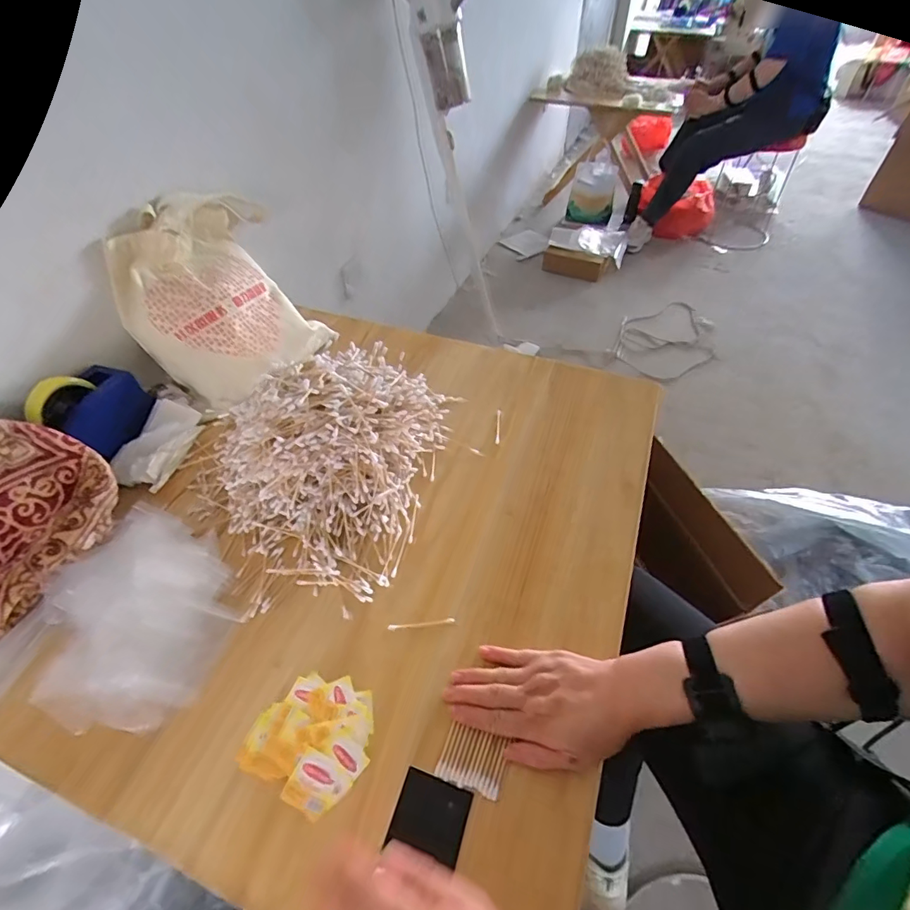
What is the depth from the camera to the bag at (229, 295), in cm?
76.3
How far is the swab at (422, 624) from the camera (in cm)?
52.0
